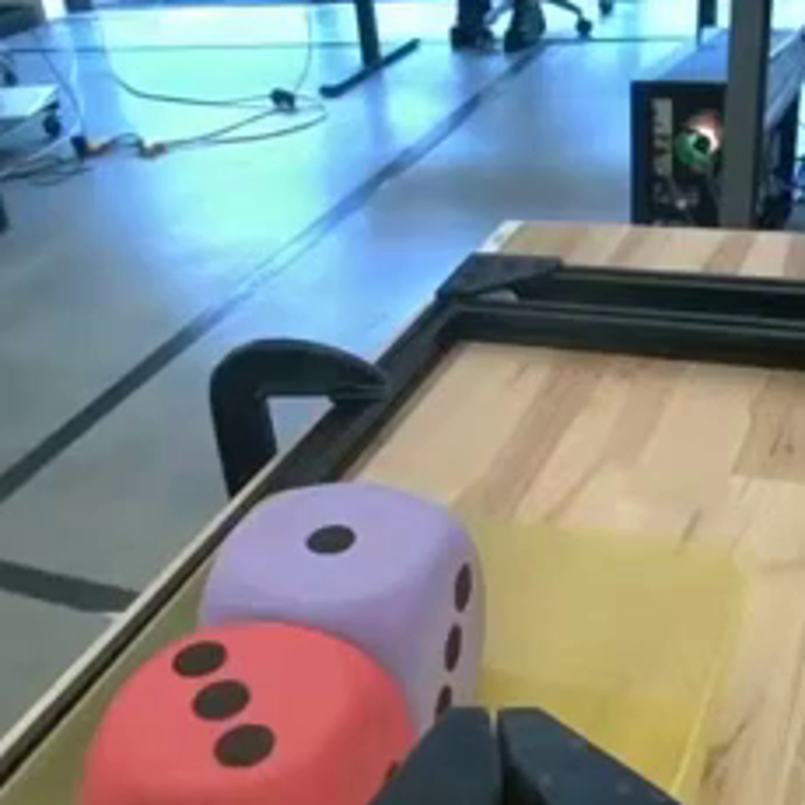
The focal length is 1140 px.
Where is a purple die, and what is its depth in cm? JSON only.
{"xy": [348, 558], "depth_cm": 37.9}
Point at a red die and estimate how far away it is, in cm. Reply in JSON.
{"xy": [257, 736], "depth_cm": 31.3}
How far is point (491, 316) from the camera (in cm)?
66.9
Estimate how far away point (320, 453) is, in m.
0.571
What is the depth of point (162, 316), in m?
2.973
